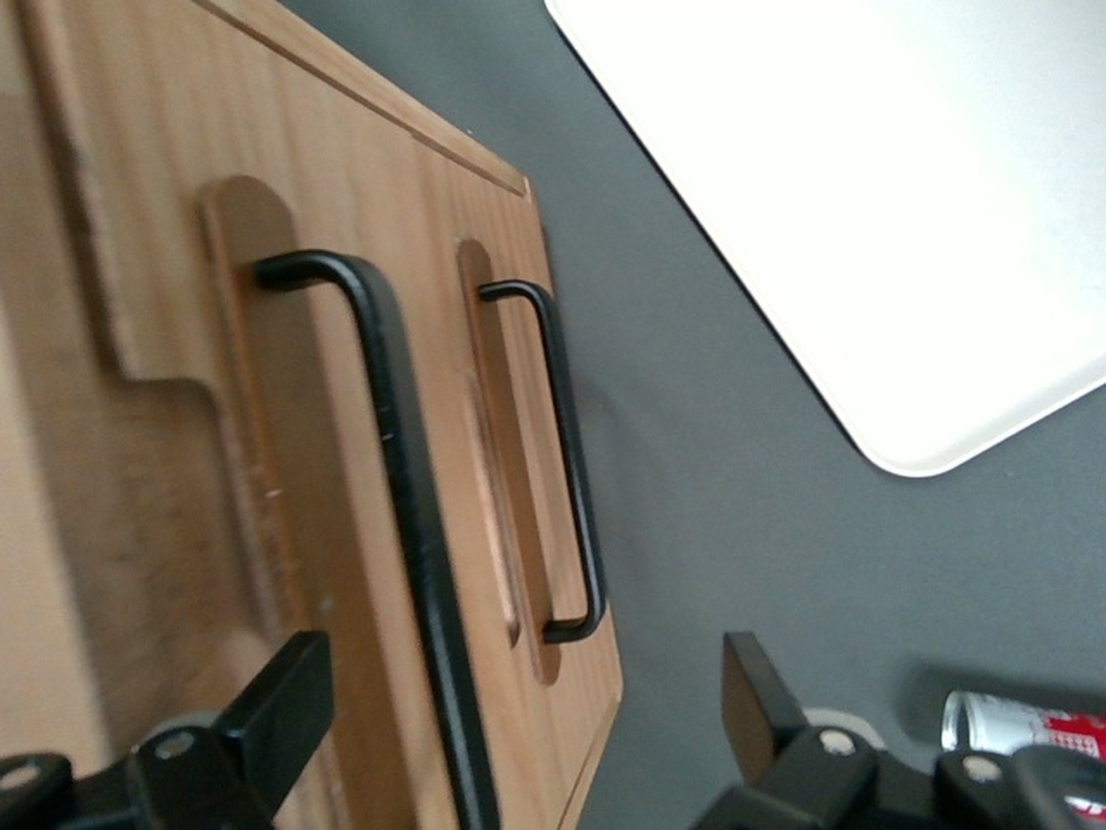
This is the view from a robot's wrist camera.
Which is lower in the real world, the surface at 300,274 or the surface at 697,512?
the surface at 697,512

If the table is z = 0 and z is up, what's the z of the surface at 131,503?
32.4 centimetres

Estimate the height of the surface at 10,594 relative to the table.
34.5 centimetres

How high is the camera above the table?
42.0 centimetres

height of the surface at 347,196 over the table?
22.6 centimetres

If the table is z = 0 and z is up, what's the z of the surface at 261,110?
26.1 centimetres

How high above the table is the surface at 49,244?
32.7 centimetres

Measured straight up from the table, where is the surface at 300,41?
23.5 centimetres

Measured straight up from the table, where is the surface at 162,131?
29.7 centimetres

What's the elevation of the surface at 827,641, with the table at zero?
0.0 centimetres

